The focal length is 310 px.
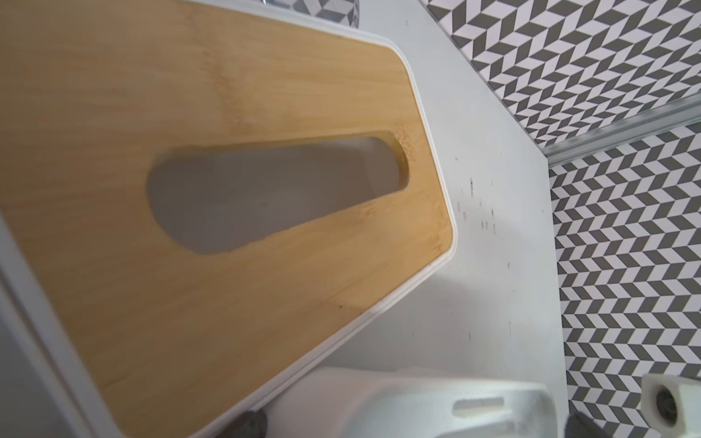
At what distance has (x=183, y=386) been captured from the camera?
82mm

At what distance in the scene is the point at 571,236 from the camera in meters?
0.570

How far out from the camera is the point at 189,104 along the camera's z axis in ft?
0.341

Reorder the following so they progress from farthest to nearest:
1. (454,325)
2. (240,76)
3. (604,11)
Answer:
(604,11) → (454,325) → (240,76)

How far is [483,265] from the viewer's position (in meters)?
0.353

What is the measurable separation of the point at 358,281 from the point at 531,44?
42.4 cm

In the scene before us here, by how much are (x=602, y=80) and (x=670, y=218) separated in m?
0.256

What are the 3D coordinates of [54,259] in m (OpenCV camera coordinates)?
(-0.064, 0.009, 0.076)

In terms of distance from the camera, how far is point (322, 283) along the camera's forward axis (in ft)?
0.383

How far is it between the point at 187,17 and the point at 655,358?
708 millimetres

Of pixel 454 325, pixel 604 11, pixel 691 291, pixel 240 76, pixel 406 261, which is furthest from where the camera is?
pixel 691 291

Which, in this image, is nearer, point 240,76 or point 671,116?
point 240,76

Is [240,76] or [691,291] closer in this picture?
[240,76]

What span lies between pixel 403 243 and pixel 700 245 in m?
0.593

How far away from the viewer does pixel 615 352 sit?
0.479m

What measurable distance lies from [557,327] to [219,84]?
0.651 meters

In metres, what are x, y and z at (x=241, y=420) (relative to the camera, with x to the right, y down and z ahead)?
(-0.031, 0.054, 0.088)

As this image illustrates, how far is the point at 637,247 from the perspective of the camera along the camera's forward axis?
1.578 feet

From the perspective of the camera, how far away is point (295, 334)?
10.4cm

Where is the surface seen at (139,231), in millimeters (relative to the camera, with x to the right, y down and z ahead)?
(-54, 4, 88)

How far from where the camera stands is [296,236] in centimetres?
11.5

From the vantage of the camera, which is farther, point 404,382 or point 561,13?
point 561,13

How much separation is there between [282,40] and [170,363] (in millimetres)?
112
